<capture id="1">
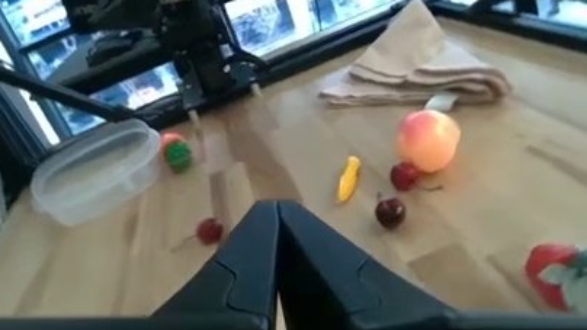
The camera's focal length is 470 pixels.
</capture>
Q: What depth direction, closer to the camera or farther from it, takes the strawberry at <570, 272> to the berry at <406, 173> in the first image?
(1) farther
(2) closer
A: 1
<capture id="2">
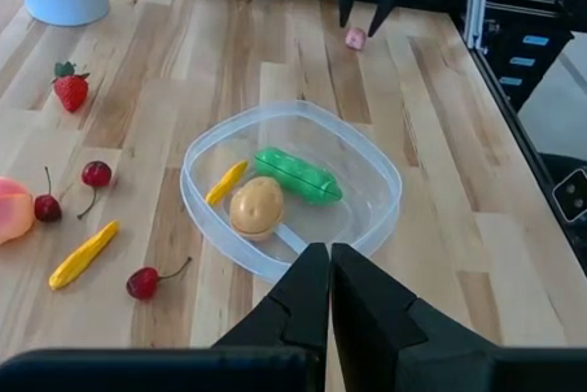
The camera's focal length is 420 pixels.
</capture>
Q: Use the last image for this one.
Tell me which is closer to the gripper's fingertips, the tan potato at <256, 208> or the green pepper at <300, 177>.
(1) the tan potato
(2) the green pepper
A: 1
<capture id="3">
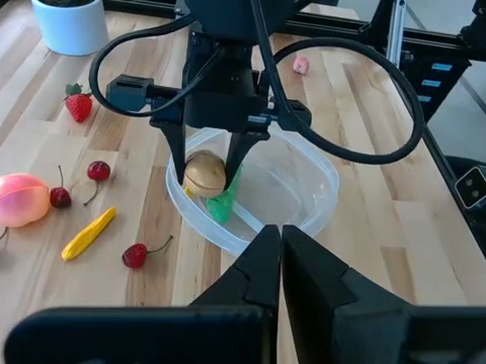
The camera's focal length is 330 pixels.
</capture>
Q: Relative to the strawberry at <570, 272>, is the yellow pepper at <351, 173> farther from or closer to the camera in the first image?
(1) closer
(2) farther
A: 2
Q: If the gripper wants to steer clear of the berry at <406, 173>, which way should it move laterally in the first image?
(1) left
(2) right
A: 1
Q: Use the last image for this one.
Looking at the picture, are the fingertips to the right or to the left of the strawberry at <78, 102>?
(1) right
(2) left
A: 1
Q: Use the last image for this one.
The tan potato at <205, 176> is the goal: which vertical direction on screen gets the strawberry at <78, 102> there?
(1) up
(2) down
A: 2
